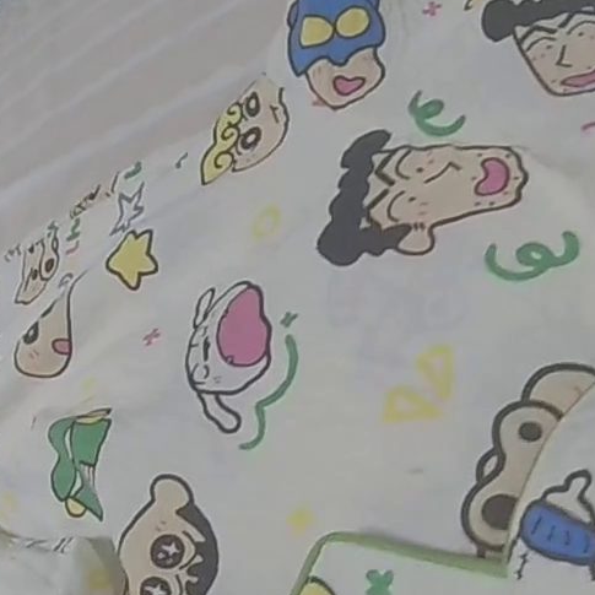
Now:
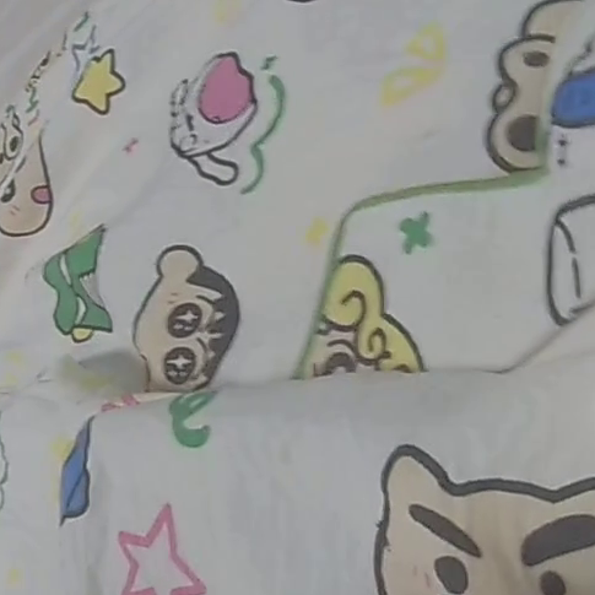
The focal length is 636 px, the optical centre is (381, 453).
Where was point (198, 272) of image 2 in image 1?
[187, 508]
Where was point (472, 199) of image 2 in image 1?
[435, 572]
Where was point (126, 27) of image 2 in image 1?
[170, 208]
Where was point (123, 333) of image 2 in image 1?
[111, 530]
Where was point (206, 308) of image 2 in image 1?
[189, 547]
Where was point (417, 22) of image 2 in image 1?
[431, 339]
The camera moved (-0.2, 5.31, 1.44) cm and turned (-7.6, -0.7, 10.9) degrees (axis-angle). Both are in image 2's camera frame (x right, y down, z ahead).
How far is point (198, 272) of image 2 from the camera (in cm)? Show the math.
In image 1: (187, 508)
Lens distortion: too large to triangulate
Estimated depth ≈ 17.0 cm
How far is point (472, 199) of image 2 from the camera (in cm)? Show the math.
In image 1: (435, 572)
Lens distortion: too large to triangulate
Estimated depth ≈ 11.6 cm
